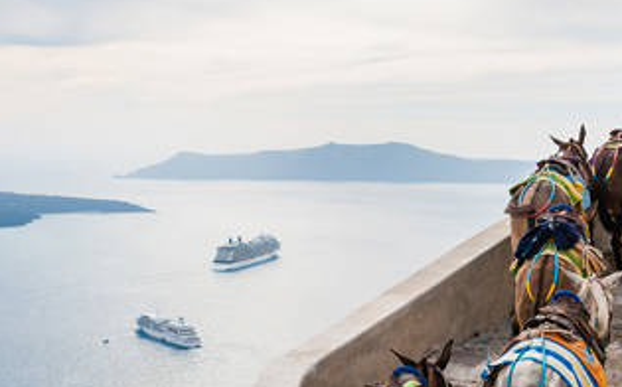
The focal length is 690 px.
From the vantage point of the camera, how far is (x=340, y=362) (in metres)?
6.29

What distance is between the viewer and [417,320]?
25.3ft

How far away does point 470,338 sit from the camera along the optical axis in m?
8.92

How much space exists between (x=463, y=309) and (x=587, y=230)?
6.00ft

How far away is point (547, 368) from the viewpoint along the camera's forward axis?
4.59 meters

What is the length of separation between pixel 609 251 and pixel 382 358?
599cm

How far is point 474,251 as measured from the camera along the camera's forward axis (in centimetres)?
916

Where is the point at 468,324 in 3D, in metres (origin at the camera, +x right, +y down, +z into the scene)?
(2.10, 1.76, 8.86)

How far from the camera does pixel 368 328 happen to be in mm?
6754

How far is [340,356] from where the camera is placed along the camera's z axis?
20.7 feet

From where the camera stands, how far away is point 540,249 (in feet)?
21.5

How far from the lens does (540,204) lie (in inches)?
307

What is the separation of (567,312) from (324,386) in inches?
86.6

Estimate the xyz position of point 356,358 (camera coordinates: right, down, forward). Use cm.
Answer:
(45, 162, 654)

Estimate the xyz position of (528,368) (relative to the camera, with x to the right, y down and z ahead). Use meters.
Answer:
(1.51, 1.22, 4.61)
